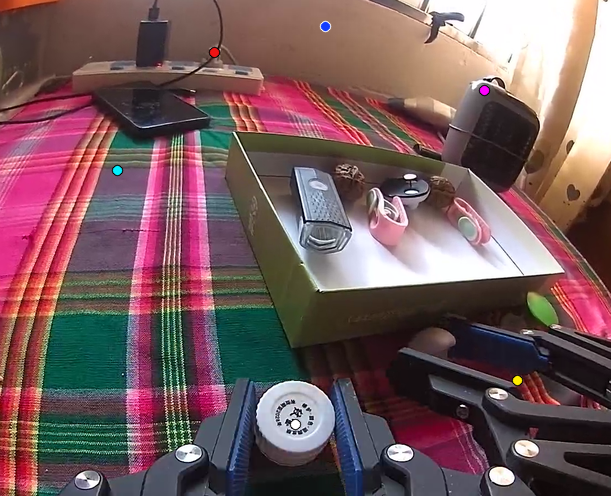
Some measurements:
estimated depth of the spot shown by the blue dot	53 cm
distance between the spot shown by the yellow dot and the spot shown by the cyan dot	30 cm
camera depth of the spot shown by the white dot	10 cm
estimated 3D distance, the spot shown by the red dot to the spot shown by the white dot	47 cm
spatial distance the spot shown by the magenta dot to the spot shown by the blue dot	34 cm
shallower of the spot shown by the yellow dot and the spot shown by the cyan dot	the spot shown by the yellow dot
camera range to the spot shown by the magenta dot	33 cm
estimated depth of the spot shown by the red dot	40 cm
